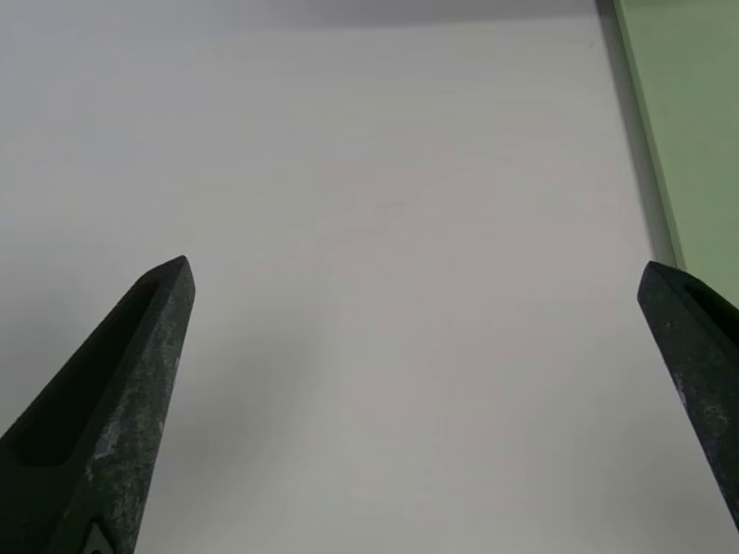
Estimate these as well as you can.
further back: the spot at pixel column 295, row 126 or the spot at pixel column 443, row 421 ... the spot at pixel column 295, row 126
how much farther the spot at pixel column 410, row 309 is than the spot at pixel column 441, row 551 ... 4.5 cm
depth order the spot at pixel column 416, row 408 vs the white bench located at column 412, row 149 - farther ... the white bench located at column 412, row 149
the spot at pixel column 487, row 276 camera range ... 32.1 cm
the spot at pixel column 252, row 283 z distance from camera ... 32.0 cm
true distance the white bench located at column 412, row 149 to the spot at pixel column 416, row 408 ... 15.0 cm
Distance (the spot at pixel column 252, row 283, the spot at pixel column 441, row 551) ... 16.3 cm
